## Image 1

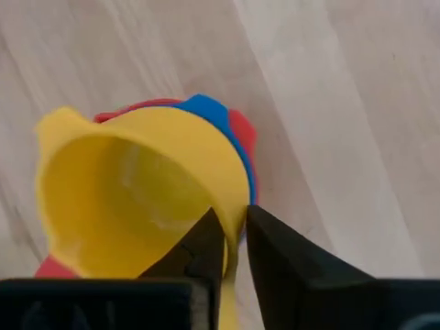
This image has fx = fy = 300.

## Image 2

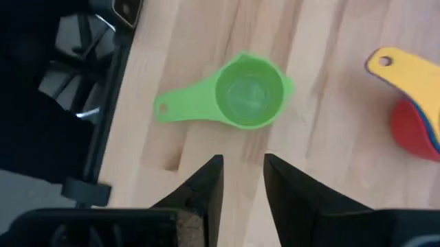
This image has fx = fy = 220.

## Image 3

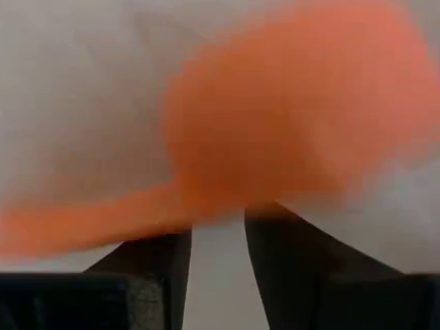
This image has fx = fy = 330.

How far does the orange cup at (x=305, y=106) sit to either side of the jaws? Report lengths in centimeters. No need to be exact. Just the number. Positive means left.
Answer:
-3
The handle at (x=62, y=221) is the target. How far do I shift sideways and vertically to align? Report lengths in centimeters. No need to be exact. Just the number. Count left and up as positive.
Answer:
(+5, -1)
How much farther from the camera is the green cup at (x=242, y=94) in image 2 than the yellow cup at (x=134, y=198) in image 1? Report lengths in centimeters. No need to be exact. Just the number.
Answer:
11
